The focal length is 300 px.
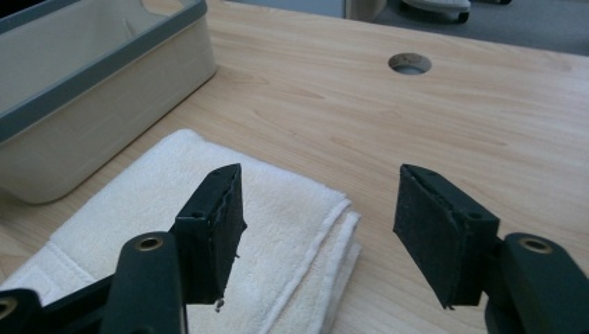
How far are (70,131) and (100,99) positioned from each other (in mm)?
36

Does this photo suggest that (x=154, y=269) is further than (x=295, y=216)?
No

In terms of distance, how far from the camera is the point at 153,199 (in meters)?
0.19

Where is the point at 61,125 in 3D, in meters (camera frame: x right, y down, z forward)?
(-0.183, -0.032, 0.236)

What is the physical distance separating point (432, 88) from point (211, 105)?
24.1cm

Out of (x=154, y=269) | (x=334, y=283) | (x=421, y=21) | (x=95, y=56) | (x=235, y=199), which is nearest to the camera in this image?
(x=154, y=269)

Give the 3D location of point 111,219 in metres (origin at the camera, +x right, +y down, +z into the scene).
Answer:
(-0.110, 0.032, 0.182)

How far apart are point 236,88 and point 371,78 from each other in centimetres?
15.6

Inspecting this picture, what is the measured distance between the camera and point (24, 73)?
0.35 meters

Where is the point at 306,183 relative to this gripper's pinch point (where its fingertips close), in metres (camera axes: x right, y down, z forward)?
(-0.001, 0.004, 0.076)

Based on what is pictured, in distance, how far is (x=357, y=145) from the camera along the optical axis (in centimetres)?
27.6

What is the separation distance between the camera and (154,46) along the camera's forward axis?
0.28m

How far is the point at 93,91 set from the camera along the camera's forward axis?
9.77 inches

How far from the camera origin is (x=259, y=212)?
0.18m

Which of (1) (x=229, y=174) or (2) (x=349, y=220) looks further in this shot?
(2) (x=349, y=220)

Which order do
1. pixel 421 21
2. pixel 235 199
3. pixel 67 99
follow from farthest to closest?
pixel 421 21 → pixel 67 99 → pixel 235 199

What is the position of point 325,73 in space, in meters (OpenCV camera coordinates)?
(0.038, -0.111, 0.358)

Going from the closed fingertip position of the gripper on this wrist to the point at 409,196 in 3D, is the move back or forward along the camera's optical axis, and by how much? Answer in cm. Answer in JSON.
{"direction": "back", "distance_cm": 2.0}

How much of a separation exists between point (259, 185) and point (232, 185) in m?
0.10

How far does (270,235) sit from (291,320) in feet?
0.15

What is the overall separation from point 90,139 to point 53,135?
3.1cm

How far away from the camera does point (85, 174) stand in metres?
0.27

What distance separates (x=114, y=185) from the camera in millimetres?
196

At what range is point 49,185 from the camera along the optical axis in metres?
0.25

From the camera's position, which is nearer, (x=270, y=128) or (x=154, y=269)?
(x=154, y=269)

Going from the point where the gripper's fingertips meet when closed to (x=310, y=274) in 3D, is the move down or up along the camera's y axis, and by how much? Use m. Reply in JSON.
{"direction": "down", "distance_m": 0.052}

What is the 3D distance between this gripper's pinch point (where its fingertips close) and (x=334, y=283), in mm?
76
